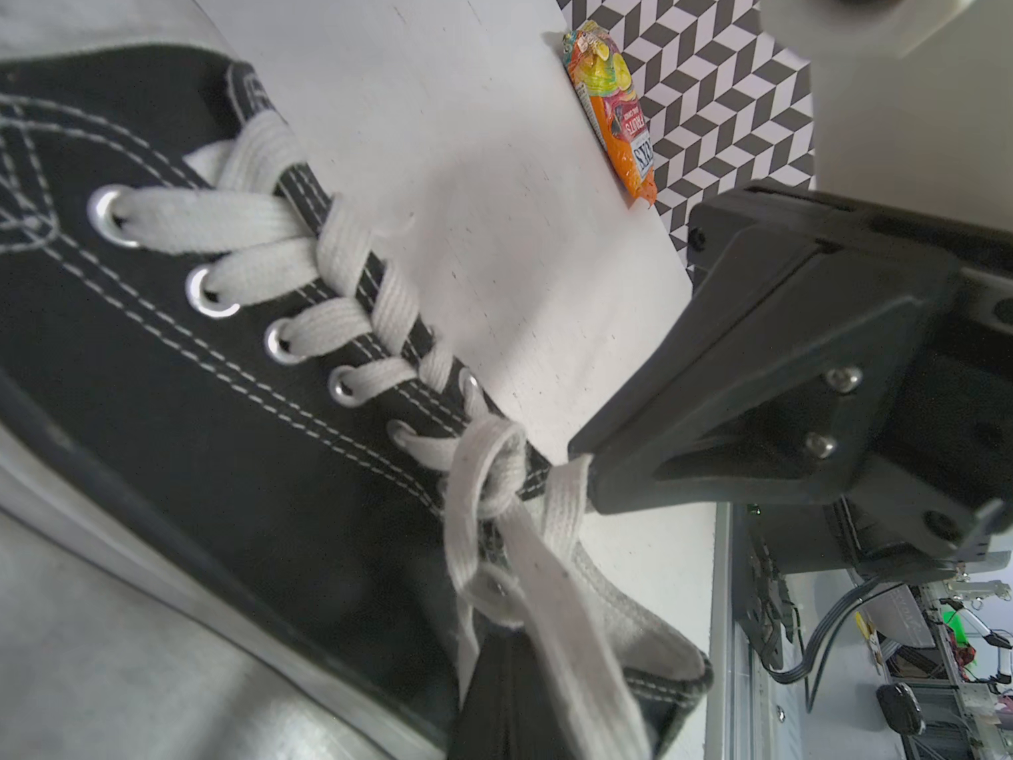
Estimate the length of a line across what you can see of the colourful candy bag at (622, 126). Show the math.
Real size ~ 16.5 cm
Opposite edges: (578, 29), (655, 197)
Size in the image = sqrt((655 - 578)**2 + (197 - 29)**2) = 185 px
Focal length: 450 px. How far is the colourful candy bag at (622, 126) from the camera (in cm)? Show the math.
Distance from the camera = focal length * real size / size in the image = 450 * 16.5 / 185 = 40.1 cm
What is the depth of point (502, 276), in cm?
23.3
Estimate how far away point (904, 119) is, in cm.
9.6
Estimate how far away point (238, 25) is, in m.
0.153
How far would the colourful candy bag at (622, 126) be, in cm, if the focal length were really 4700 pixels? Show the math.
Distance from the camera = focal length * real size / size in the image = 4700 * 16.5 / 185 = 419.2 cm
